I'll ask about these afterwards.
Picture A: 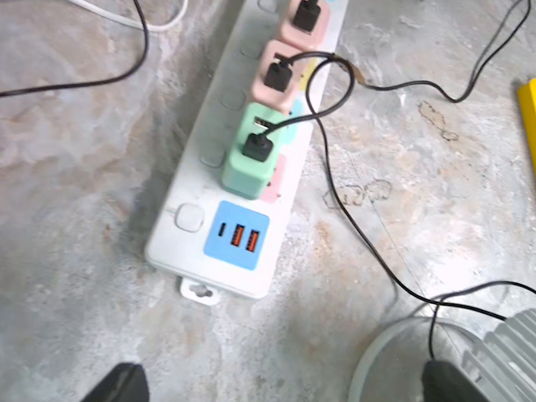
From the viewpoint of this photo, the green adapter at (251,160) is 19.3 cm away.
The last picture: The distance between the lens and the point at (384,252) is 26.9 cm.
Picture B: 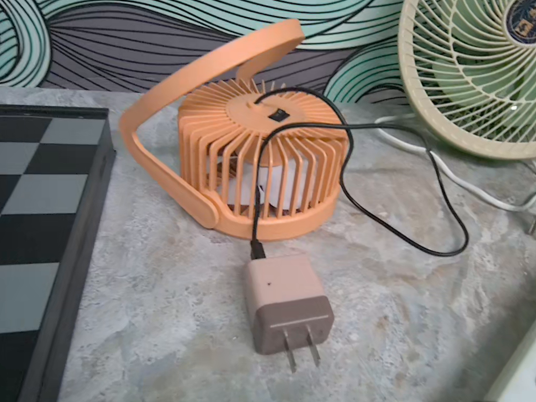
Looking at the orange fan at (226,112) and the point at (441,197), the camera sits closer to the orange fan at (226,112).
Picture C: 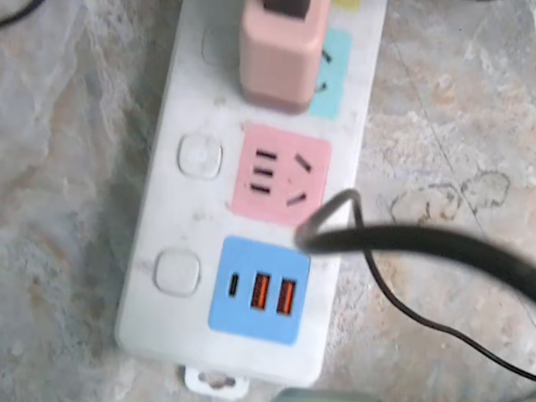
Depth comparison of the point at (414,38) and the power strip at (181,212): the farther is the point at (414,38).
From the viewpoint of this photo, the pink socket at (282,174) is 20.3 cm away.
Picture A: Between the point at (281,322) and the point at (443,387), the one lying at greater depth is the point at (281,322).
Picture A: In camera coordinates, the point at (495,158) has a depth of 30.4 cm.
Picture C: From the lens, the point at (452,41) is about 24.9 cm away.
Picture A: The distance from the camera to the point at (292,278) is 25.4 cm.
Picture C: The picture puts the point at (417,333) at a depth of 22.0 cm.
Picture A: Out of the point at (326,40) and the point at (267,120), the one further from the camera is the point at (326,40).
